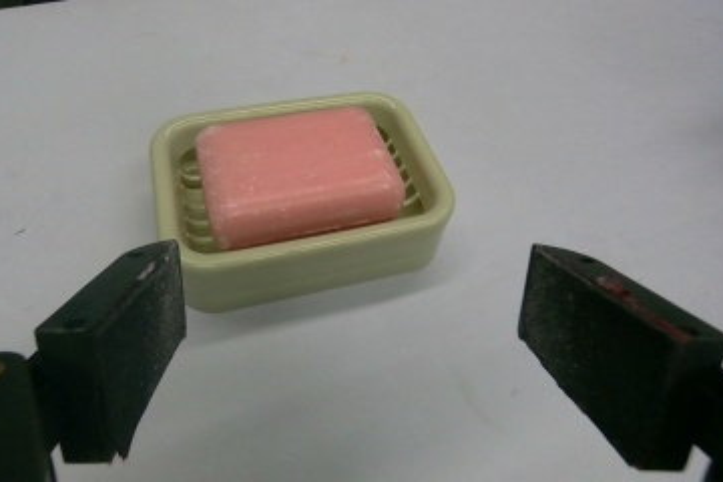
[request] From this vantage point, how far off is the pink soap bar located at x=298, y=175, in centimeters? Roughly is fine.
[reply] Looks like 17 cm.
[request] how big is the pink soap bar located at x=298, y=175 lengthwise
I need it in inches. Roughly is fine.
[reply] Probably 3 in.
